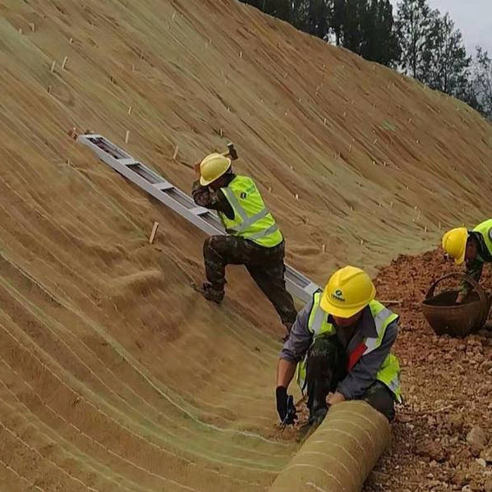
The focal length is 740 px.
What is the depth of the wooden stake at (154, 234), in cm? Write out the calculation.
Endpoints: (157, 221), (150, 244)
Actual span ≈ 21.9 cm
Span in the image = sqrt((157 - 150)^2 + (244 - 221)^2) = 24 px
Depth = focal length * actual span / span in the image = 740 * 21.9 / 24 = 675.2 cm
